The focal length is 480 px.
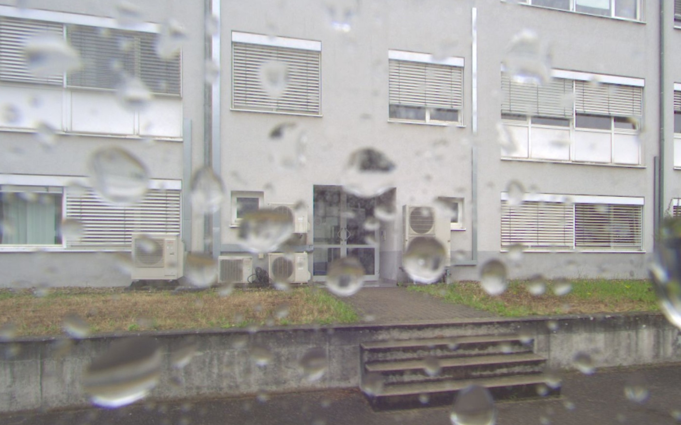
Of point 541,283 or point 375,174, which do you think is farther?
point 375,174

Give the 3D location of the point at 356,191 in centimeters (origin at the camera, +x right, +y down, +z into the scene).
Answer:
(45, -52, 1259)

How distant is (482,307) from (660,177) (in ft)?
29.5

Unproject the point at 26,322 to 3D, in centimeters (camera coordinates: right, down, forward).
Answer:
(-347, 119, 559)

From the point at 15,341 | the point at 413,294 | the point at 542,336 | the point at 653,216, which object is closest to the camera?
the point at 15,341

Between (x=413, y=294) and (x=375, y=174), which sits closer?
(x=413, y=294)

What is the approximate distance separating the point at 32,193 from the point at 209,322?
680 cm

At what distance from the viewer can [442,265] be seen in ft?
34.3

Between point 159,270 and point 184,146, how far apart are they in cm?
251

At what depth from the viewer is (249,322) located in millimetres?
5416

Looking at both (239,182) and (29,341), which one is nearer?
(29,341)

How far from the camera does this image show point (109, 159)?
1010 cm

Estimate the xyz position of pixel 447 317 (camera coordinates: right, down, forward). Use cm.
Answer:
(134, 126, 577)

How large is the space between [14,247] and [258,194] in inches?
185

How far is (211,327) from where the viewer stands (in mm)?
5275

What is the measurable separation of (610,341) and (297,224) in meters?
6.34

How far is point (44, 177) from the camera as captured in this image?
9.92 meters

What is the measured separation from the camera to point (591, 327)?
18.3 ft

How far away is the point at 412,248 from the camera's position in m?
10.3

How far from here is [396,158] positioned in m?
11.0

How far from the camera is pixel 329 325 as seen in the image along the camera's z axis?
17.4 feet

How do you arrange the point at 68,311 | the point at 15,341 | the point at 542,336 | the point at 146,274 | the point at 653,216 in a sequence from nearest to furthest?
the point at 15,341
the point at 542,336
the point at 68,311
the point at 146,274
the point at 653,216

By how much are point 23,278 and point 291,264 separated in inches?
199
